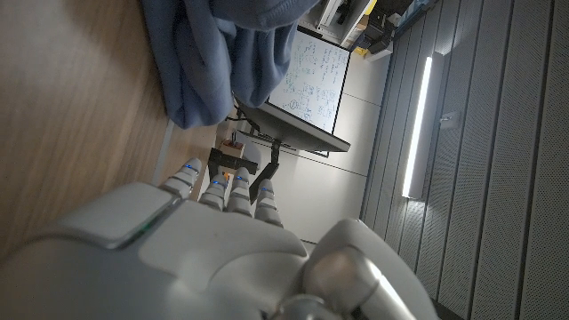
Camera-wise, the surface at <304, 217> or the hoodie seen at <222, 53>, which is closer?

It's the hoodie seen at <222, 53>.

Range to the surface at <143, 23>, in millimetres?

Somewhere near 162 mm.

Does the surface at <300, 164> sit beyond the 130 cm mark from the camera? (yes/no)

yes

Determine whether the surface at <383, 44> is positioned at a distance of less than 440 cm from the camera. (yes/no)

yes

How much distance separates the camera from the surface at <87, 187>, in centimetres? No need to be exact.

The depth is 14 cm.

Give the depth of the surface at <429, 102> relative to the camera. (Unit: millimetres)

Close to 1669 mm.

